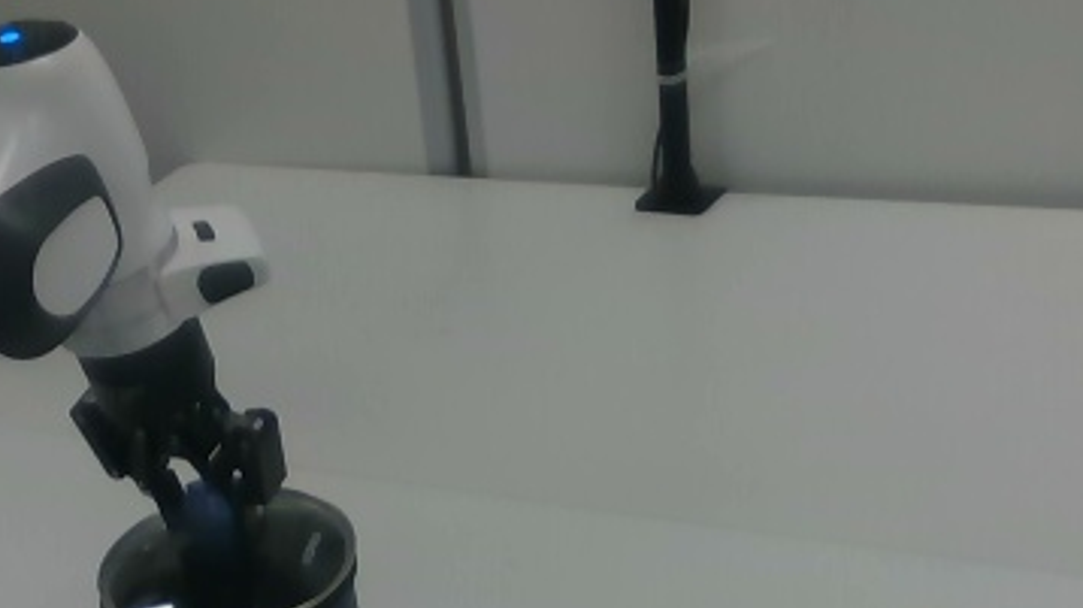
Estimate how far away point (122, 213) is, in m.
0.99
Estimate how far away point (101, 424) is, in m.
1.15
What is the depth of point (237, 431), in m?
1.10
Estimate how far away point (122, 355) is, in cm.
105.6
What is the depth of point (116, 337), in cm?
102.8
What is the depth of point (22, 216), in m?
0.90
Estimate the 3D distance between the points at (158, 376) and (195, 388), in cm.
2.8
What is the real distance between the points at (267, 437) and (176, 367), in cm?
7.3
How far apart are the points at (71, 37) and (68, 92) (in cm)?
3.0
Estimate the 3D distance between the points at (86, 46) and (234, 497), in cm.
29.8
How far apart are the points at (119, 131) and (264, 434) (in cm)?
20.8
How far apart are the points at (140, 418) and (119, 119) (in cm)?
18.4
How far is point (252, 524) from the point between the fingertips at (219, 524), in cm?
4.0
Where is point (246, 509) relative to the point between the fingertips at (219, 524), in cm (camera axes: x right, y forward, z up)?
2.1, -4.1, 0.8
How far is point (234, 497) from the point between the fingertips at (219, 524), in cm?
5.9
